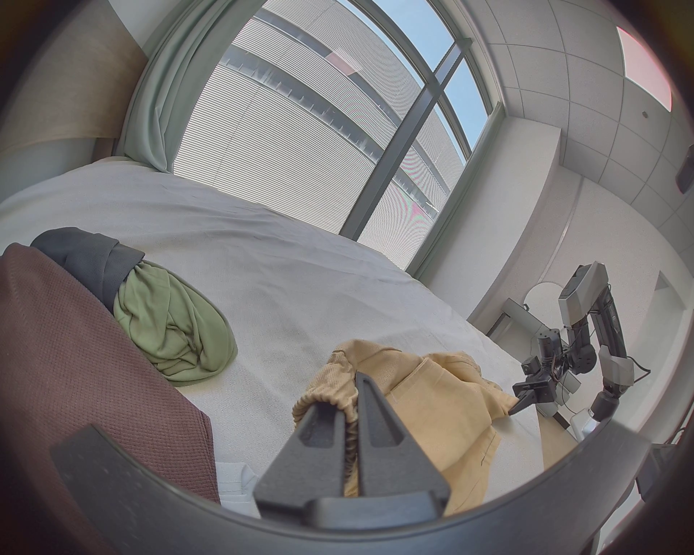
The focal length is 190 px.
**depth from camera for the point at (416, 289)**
Depth: 101.0 cm.

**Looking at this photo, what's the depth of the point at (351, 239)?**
Maybe 149.1 cm.

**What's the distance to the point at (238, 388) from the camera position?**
Its depth is about 14.2 cm.

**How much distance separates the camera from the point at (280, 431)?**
It's about 12.7 cm away.

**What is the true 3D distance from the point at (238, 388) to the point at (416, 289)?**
~99.9 cm

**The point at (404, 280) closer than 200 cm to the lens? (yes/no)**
Yes.

